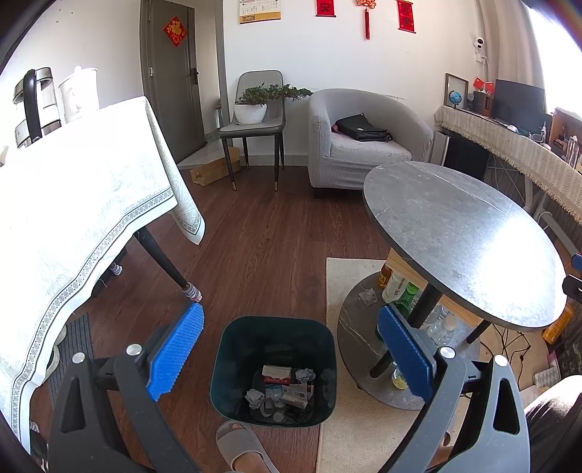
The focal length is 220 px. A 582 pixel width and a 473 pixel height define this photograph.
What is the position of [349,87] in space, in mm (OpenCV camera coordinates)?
(454, -1151, 1342)

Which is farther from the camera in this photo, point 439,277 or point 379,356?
point 379,356

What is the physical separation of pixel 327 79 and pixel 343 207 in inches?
39.49

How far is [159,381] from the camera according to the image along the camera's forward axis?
6.1 centimetres

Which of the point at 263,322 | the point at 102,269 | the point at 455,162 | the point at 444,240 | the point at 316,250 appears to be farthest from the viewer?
the point at 455,162

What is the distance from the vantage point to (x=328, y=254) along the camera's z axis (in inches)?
38.86

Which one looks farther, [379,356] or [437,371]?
[379,356]

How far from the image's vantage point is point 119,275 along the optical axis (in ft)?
2.934

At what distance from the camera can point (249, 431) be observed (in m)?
0.431

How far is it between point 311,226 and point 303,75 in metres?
1.165

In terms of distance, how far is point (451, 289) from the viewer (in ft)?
0.605

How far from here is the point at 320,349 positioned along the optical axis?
1.543 feet

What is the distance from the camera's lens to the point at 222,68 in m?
1.322

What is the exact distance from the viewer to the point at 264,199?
138.5cm

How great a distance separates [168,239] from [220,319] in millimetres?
623

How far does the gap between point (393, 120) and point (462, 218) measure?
1.232 meters

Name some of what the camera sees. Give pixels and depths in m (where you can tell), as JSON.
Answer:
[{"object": "white patterned cloth", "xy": [73, 204]}, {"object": "dark green bin", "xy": [273, 338], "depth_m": 0.493}, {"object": "grey armchair", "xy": [364, 146], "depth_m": 1.101}, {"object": "potted plant", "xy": [255, 106], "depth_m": 1.207}]

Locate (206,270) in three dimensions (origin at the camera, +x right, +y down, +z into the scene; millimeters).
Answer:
(-359, 128, 926)
